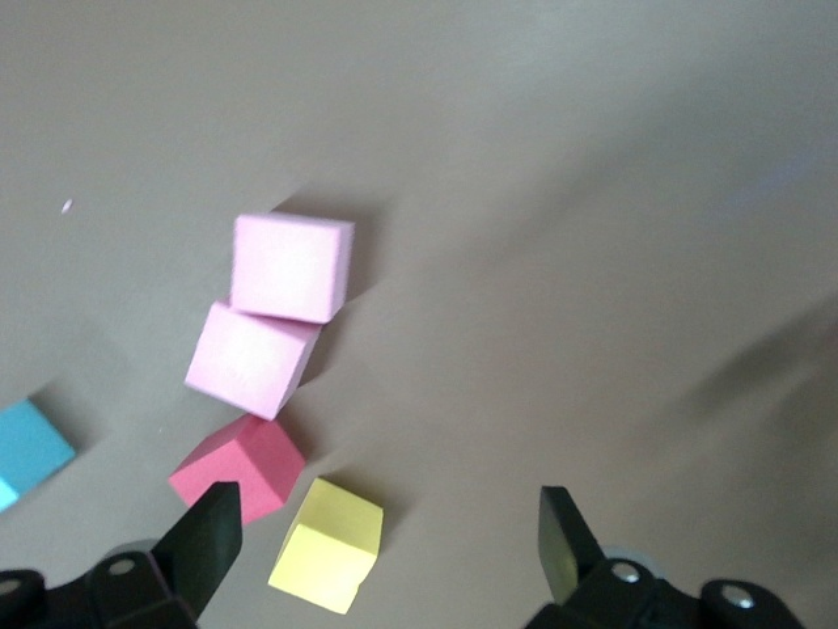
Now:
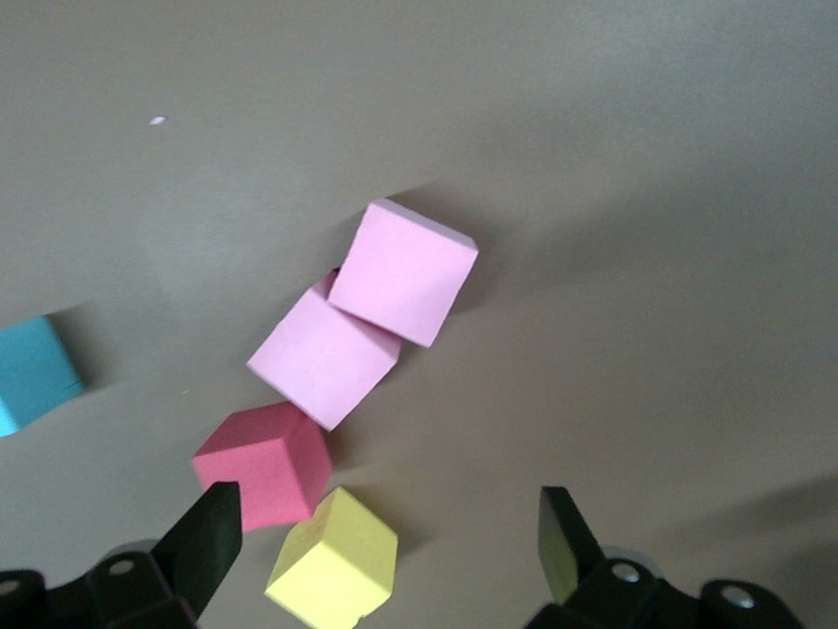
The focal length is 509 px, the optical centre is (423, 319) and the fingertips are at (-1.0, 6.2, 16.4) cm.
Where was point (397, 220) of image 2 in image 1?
[264, 223]
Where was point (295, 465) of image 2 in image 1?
[256, 462]
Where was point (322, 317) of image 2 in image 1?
[232, 323]
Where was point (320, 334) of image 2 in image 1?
[235, 339]
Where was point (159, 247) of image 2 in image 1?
[101, 311]
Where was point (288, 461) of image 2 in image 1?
[248, 459]
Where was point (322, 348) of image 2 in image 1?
[241, 349]
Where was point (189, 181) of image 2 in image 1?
[107, 248]
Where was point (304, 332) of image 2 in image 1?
[221, 340]
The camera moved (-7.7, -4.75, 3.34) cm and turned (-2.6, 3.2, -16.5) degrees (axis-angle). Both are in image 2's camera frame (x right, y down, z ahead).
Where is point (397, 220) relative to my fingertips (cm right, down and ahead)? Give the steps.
In image 1: (264, 223)
Lens distortion: small
Without the rotation = (264, 223) rotated by (2.6, -3.2, 16.5) degrees = (269, 150)
Shift in x = 269 - 397 = -128 px
Pixels from centre = 269 - 423 = -154 px
Depth = (focal length · move right - pixels from centre · move ahead) / shift = (509 · (-7.7) - (-154) · 3.34) / (-128) = (-3919.3 - (-514.36)) / (-128) = -3404.94 / (-128) = 26.6 cm
Right of the camera = (x - centre x) · depth / focal length = (397 - 423) · 26.6 / 509 = -1.4 cm
Down from the camera = (y - centre y) · depth / focal length = (220 - 319) · 26.6 / 509 = -5.2 cm
From the fingertips = (right, down, depth) - fingertips = (-1.4, -5.2, 26.6) - (-1.0, 6.2, 16.4) = (-0.4, -11.4, 10.2) cm
Between the fingers? no
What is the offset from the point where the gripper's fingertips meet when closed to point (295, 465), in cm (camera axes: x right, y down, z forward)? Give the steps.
In image 1: (256, 462)
Lens distortion: small
Without the rotation = (256, 462) rotated by (2.6, -3.2, 16.5) degrees = (195, 383)
Shift in x = 195 - 295 = -100 px
Pixels from centre = 195 - 423 = -228 px
Depth = (focal length · move right - pixels from centre · move ahead) / shift = (509 · (-7.7) - (-228) · 3.34) / (-100) = (-3919.3 - (-761.52)) / (-100) = -3157.78 / (-100) = 31.6 cm
Right of the camera = (x - centre x) · depth / focal length = (295 - 423) · 31.6 / 509 = -7.9 cm
Down from the camera = (y - centre y) · depth / focal length = (465 - 319) · 31.6 / 509 = 9.1 cm
From the fingertips = (right, down, depth) - fingertips = (-7.9, 9.1, 31.6) - (-1.0, 6.2, 16.4) = (-6.9, 2.9, 15.2) cm
Between the fingers? no
